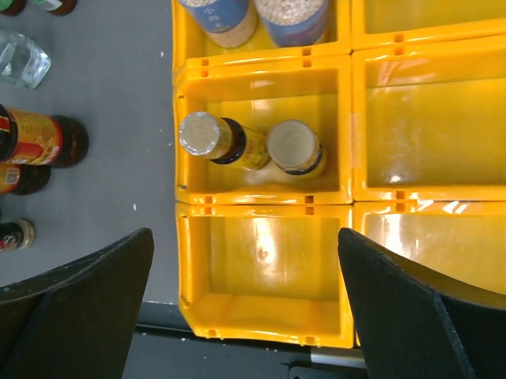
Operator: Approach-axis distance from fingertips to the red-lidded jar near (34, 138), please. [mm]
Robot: 165 millimetres
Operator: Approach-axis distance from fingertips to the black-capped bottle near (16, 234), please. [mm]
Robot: 131 millimetres
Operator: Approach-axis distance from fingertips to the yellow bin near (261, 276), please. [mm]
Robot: 69 millimetres
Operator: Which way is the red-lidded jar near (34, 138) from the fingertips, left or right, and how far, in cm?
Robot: 22.0 centimetres left
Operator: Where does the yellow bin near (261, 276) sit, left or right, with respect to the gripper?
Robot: right
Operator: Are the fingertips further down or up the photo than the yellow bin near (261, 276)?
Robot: up
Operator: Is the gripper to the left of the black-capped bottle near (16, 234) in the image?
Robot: no
